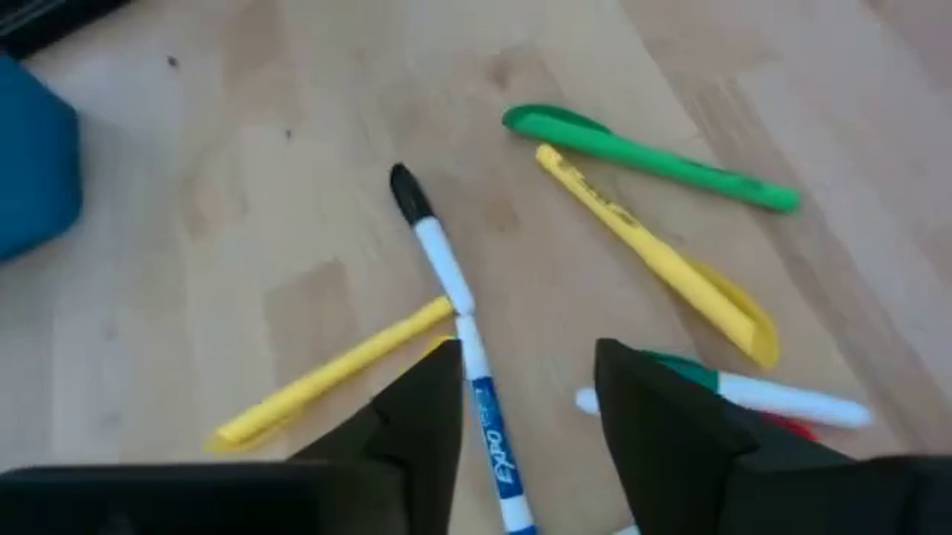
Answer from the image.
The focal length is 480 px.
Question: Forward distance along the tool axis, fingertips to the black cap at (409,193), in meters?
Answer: 0.141 m

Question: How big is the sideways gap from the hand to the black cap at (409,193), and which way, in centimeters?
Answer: left 4.5 cm

